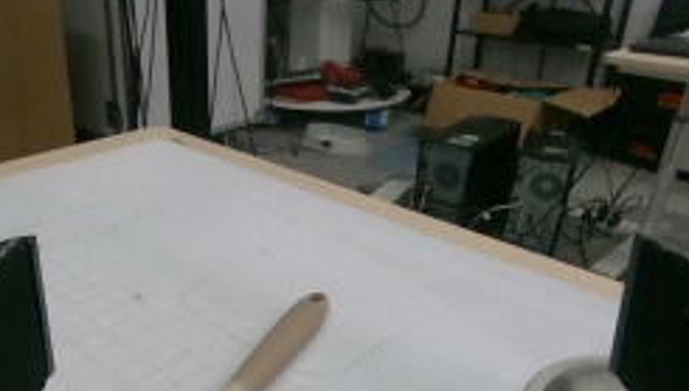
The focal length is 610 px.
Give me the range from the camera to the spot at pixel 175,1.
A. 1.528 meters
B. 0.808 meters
A.
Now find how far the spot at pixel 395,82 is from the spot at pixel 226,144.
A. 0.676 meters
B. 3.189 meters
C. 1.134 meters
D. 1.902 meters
C.
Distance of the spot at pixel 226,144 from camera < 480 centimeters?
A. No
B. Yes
B.
